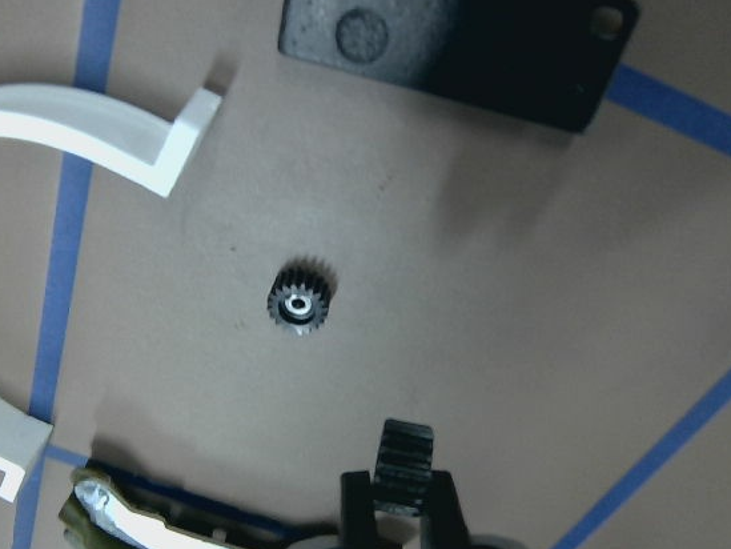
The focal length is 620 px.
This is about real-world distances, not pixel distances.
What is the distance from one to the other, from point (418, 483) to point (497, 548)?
3.2cm

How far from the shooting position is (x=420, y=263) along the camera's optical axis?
0.20 metres

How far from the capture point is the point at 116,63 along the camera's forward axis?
0.17 m

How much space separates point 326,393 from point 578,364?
9.3 cm

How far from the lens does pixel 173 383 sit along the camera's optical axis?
0.786ft

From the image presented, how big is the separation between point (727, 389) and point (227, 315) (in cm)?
18.1

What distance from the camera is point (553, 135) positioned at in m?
0.18

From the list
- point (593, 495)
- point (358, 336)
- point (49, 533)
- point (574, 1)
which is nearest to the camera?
point (574, 1)

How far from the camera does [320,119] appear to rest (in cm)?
18.0

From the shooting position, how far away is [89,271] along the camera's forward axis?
0.701 ft

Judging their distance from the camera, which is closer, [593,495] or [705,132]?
[705,132]

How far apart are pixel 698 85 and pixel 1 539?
1.182ft

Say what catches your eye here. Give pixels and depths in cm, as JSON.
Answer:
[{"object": "small black bearing gear", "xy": [406, 448], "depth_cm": 15.0}, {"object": "flat black plate", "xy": [452, 35], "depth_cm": 15.6}]

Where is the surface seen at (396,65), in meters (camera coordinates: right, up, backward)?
(0.008, 0.054, -0.161)

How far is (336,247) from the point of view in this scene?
0.664 ft

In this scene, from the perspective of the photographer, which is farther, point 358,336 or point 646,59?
point 358,336

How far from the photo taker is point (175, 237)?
0.20m

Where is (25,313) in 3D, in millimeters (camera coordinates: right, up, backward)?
(-127, -15, -226)
